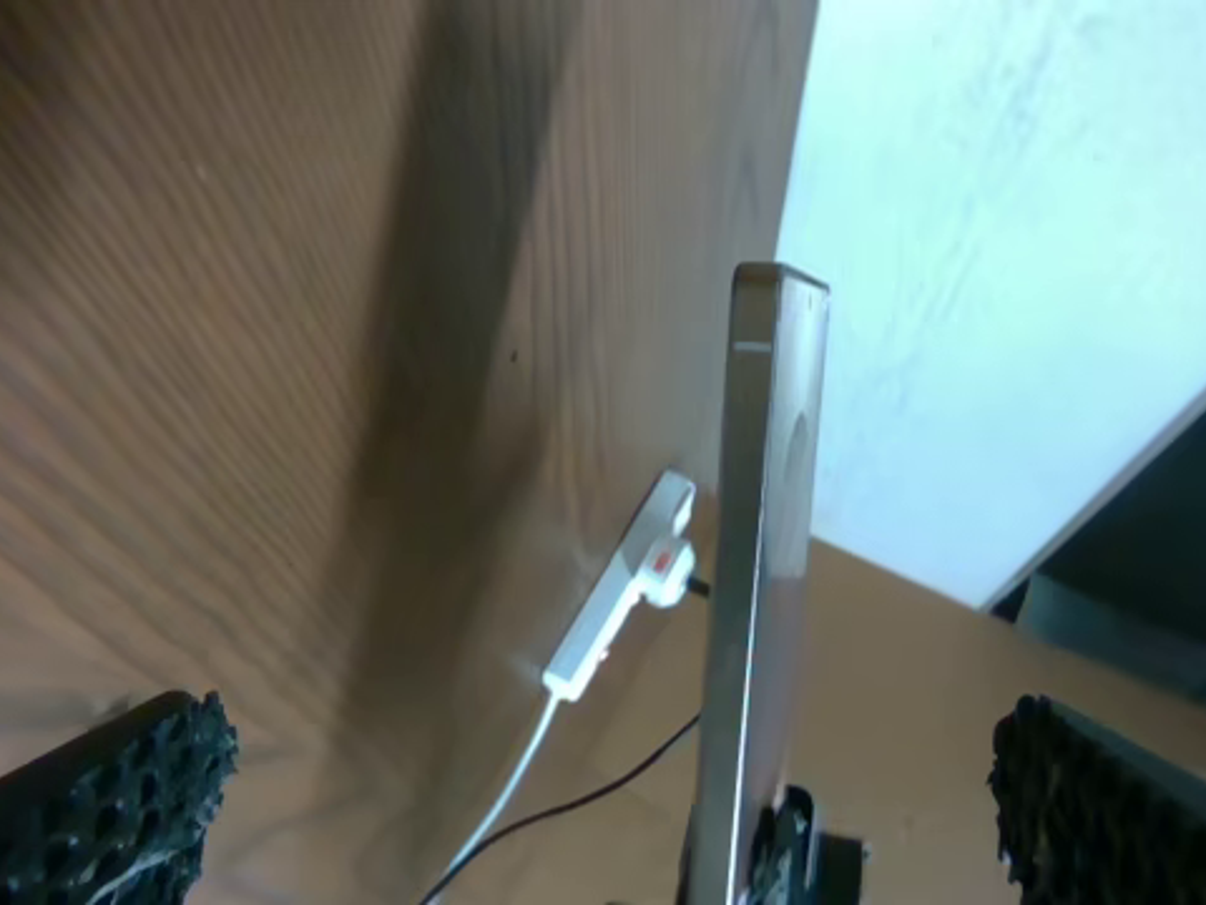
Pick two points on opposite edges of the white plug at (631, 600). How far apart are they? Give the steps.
Physical size ≈ 19.8 cm
Edge pixels: (574, 699), (695, 493)
Size in the image = √((695 − 574)² + (699 − 493)²) = 239 px
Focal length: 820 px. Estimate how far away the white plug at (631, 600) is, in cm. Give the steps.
Distance = focal length × physical size ÷ size in the image = 820 × 19.8 ÷ 239 = 67.9 cm
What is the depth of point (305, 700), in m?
0.32
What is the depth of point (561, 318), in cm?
37.7
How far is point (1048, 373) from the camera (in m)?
0.69
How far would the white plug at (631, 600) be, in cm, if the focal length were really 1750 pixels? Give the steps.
Distance = focal length × physical size ÷ size in the image = 1750 × 19.8 ÷ 239 = 145.0 cm
